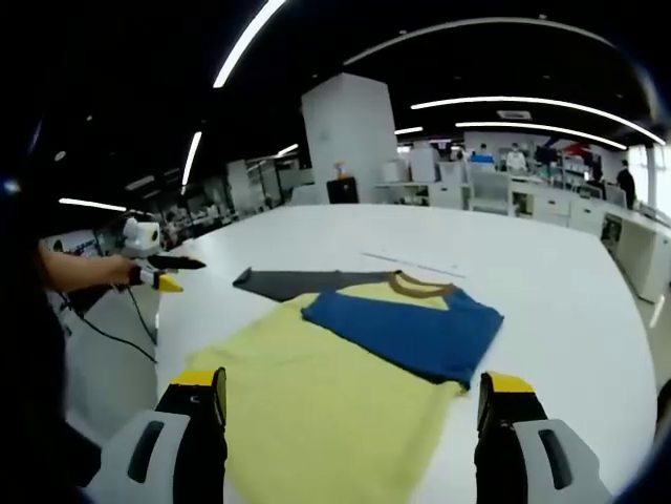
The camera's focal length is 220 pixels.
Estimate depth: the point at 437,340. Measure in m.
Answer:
0.268
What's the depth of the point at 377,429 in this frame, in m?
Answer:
0.179
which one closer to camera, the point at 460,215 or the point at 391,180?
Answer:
point at 460,215
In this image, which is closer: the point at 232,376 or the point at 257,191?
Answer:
point at 232,376
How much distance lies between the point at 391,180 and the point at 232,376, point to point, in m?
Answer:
2.793
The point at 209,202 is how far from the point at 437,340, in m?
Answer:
5.460
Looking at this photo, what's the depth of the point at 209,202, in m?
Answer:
4.267
